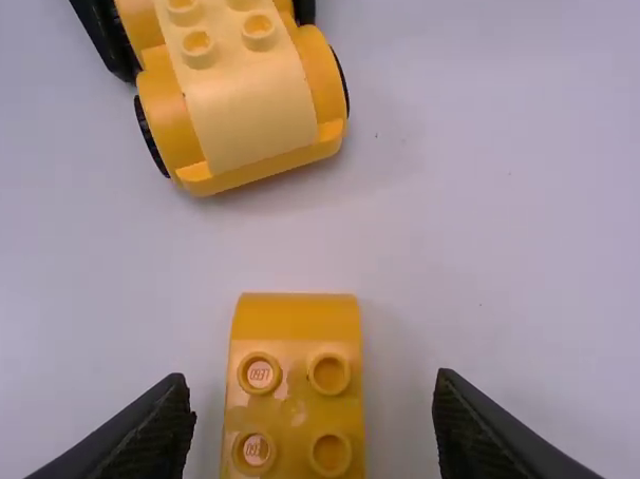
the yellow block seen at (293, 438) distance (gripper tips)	0.010 metres
